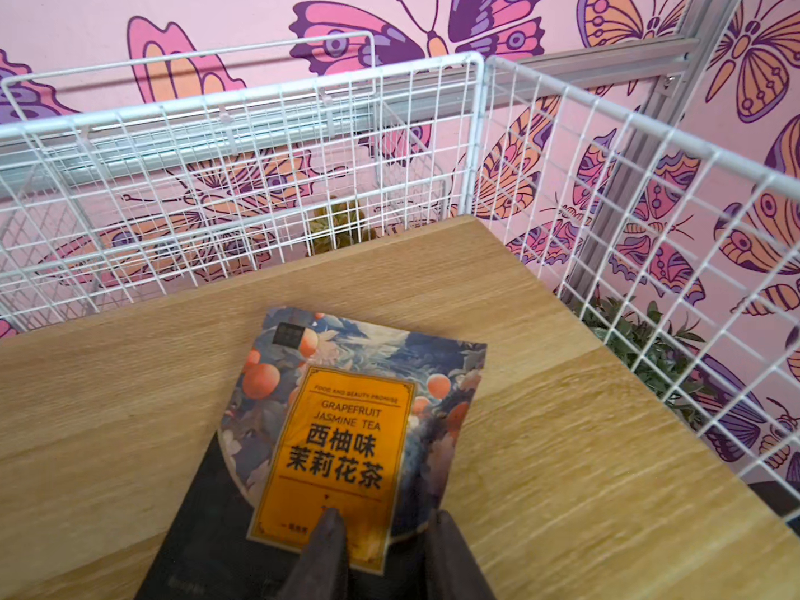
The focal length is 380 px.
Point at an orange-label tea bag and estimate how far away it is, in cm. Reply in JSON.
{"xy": [337, 456], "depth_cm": 10.0}
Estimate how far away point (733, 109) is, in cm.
43.5
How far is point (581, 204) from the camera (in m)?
0.579
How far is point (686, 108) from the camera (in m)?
0.477
